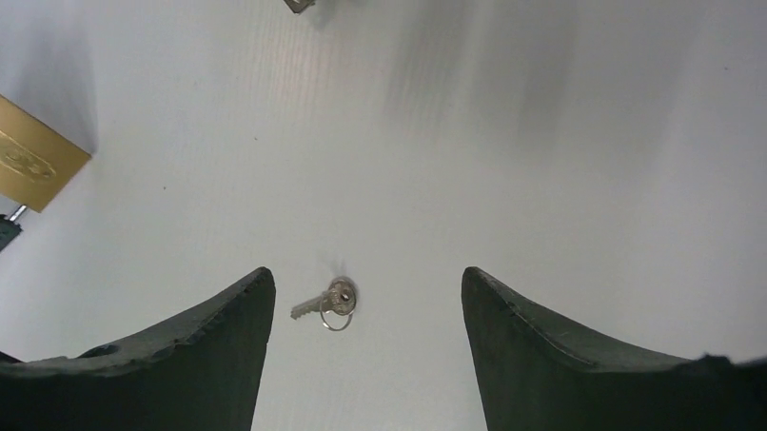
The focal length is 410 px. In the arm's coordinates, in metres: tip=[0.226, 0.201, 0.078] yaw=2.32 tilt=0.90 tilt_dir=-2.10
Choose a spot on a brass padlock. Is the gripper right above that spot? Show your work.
Brass padlock: at (22, 159)
Spot straight below the gripper: (415, 257)
Gap right in the picture ≈ -0.259 m
Gap up in the picture ≈ 0.062 m
Picture right, in the arm's axes = (cos(yaw), sin(yaw)) = (cos(2.32), sin(2.32)) = (-0.681, 0.732)
Picture up, in the arm's axes = (-sin(yaw), cos(yaw)) = (-0.732, -0.681)
Move = gap right × picture right + gap up × picture up = -0.259 × (-0.681, 0.732) + 0.062 × (-0.732, -0.681) = (0.131, -0.232) m
New position = tip + move = (0.226, 0.201) + (0.131, -0.232) = (0.357, -0.031) m
Distance to move = √(0.131² + (-0.232)²) = 0.266 m
Lined up (within 0.02 m)? 0.266 ≥ 0.02, so no
